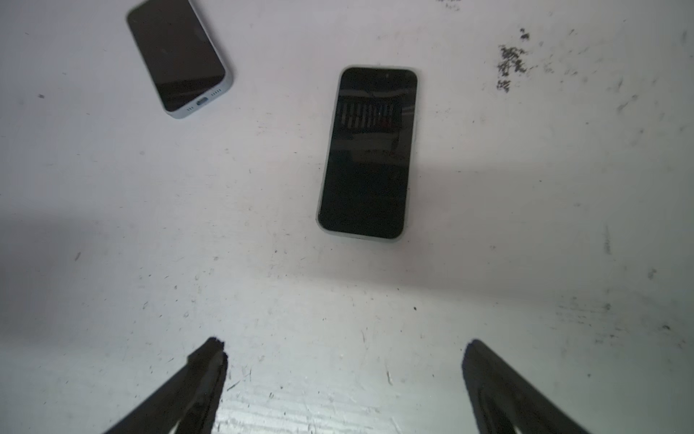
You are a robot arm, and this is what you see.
> To point the jaws dead-on at the phone @ (367, 167), how much should they move horizontally and vertically in the gripper frame in centimetres?
2.1 cm to the right; 2.5 cm up
> how far forward along the gripper's axis is the phone @ (367, 167) relative to the finger tips
(in centimetres)
14.4 cm
